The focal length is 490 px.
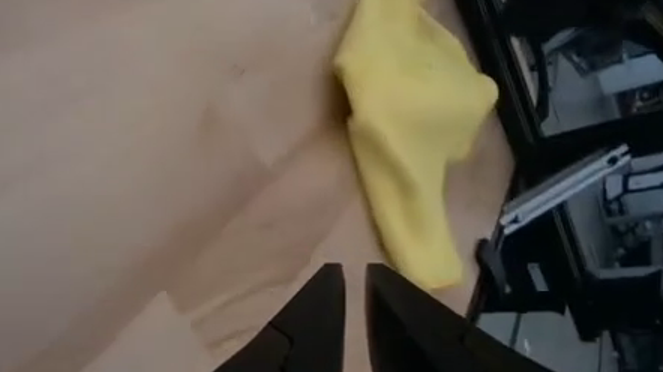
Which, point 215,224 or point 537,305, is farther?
point 537,305

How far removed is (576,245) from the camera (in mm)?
602

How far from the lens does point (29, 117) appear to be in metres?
0.152

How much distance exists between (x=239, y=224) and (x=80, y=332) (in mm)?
81

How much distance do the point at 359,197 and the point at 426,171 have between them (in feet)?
0.174

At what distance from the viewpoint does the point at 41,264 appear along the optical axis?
14.7 centimetres

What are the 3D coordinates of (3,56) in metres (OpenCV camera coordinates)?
(-0.103, -0.041, 0.150)

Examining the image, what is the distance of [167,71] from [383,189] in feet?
0.487

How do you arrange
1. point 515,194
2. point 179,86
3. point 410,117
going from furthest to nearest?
point 515,194
point 410,117
point 179,86

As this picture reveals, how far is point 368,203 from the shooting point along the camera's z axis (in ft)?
0.995

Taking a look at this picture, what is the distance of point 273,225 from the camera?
9.18 inches

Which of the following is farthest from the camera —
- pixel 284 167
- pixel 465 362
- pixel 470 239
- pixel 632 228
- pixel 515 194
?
pixel 632 228

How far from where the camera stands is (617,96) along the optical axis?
4251 millimetres

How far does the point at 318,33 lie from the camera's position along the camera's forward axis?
0.294 metres

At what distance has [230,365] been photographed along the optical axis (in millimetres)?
60

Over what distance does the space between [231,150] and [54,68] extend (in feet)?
0.261

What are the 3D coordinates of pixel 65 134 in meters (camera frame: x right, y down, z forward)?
(-0.090, -0.017, 0.161)

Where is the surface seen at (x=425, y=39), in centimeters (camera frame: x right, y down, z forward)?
(6.7, -10.5, 35.5)

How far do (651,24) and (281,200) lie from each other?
336mm

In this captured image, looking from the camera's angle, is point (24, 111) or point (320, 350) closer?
point (320, 350)

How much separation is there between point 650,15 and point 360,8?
0.761 feet

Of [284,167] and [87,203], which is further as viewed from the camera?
[284,167]

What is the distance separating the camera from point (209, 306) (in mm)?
195
